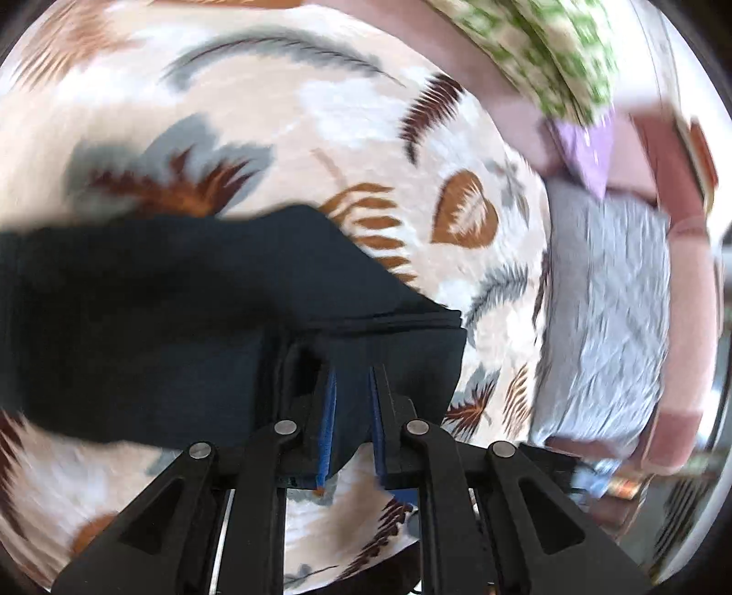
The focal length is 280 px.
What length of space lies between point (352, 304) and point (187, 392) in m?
0.131

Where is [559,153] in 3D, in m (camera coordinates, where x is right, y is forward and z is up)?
(0.438, 0.412, 0.309)

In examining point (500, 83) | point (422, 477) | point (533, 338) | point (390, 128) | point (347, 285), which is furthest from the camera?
point (533, 338)

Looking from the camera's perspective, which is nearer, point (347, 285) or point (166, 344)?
point (166, 344)

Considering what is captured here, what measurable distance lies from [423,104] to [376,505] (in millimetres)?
470

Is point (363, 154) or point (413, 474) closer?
point (413, 474)

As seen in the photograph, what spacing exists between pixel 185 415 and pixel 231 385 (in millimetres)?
38

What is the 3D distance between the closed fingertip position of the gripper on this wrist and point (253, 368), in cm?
7.0

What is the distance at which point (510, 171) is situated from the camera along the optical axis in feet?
1.364

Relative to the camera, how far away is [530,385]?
0.453 metres

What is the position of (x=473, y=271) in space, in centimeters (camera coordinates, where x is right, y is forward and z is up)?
(15.0, 32.4, 3.5)

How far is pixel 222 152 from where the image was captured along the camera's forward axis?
0.161 metres

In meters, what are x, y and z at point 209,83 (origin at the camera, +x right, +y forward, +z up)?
(-0.109, 0.147, 0.167)

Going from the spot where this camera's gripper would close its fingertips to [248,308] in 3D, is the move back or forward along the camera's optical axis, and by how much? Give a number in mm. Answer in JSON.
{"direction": "forward", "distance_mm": 34}

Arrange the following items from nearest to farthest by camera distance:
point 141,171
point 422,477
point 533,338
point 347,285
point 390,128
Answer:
1. point 422,477
2. point 141,171
3. point 347,285
4. point 390,128
5. point 533,338

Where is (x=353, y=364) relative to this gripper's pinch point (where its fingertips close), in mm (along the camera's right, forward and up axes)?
(2, 75, -13)

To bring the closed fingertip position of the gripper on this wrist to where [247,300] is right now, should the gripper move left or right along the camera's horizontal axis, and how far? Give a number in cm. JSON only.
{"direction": "left", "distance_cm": 6.3}

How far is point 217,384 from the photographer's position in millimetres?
152

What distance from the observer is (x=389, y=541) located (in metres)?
0.249

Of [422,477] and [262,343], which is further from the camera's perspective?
[262,343]

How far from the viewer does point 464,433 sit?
0.322 m

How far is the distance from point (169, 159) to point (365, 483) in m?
0.314

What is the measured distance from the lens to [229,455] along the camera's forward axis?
0.071m

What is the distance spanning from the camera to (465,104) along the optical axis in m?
0.335

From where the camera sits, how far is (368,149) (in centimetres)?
23.3

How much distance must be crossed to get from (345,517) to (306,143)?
338mm

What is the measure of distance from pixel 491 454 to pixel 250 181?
0.201 m
